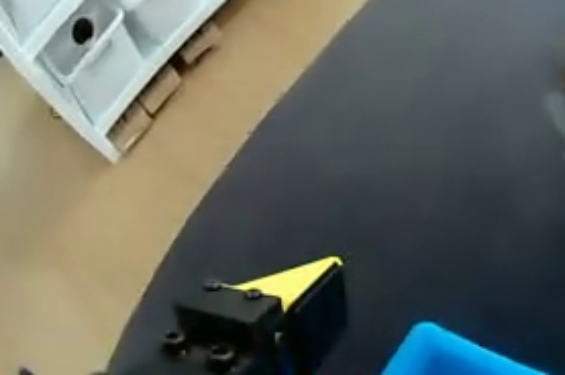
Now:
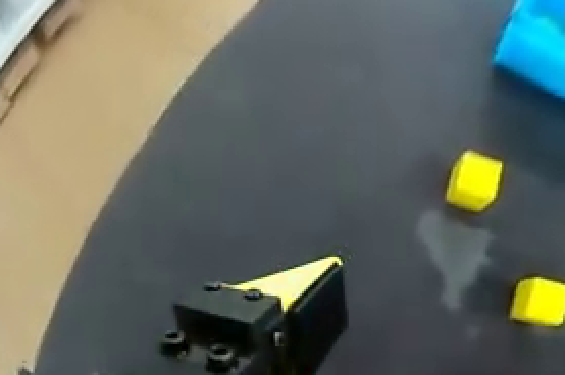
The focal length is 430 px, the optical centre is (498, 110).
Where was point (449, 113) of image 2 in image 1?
[564, 26]
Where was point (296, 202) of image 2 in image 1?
[443, 86]
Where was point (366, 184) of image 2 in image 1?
[499, 73]
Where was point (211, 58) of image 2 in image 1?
[370, 0]
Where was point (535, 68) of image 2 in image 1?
out of view
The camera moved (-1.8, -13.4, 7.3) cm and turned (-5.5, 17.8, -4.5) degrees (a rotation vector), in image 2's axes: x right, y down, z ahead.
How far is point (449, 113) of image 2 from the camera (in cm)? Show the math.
Same point in image 1: (564, 26)
Lens distortion: small
With the camera's turn undone = (564, 26) rotated by (5.5, -17.8, 4.5) degrees = (438, -18)
Parallax in y = -18 - 113 = -131 px
Pixels from centre = -18 - 110 = -128 px
Depth = (focal length · move down - pixels from centre · move ahead) / parallax = (430 · (-13.4) - (-128) · 7.3) / (-131) = (-5762 - (-934.4)) / (-131) = -4827.6 / (-131) = 36.9 cm
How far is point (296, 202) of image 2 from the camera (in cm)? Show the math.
Same point in image 1: (443, 86)
Lens distortion: too large to triangulate
Estimated depth ≈ 28.4 cm
